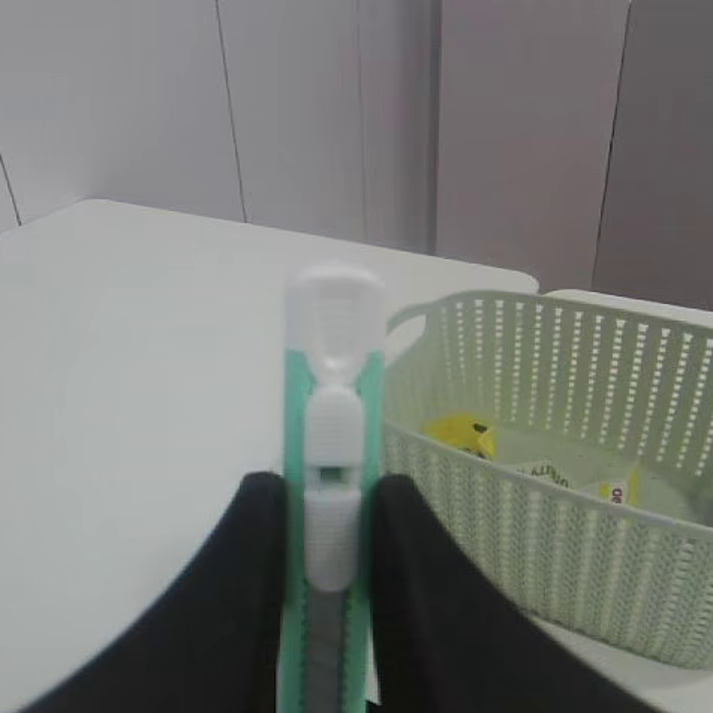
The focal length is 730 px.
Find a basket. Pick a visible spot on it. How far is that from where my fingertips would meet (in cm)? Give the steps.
Where the fingertips would meet: at (328, 529), depth ≈ 12.0 cm
Basket: at (677, 577), depth ≈ 28.0 cm
Ahead = object depth − fingertip depth = 28.0 − 12.0 = 16.0 cm
Right of the fingertips ≈ 13.5 cm
Down from the fingertips ≈ 6.0 cm
Straight-line distance = √(ahead² + right² + down²) = √(16.0² + 13.5² + 6.0²) = 21.8 cm
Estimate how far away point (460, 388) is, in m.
0.46
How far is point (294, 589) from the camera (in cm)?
11.1
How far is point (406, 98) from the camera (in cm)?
146.8
